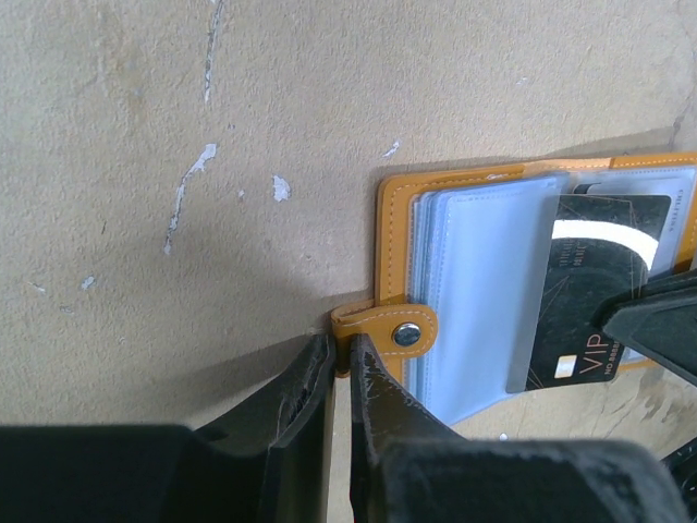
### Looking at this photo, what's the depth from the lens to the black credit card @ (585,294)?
181 millimetres

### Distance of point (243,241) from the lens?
130 millimetres

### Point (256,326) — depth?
140 millimetres

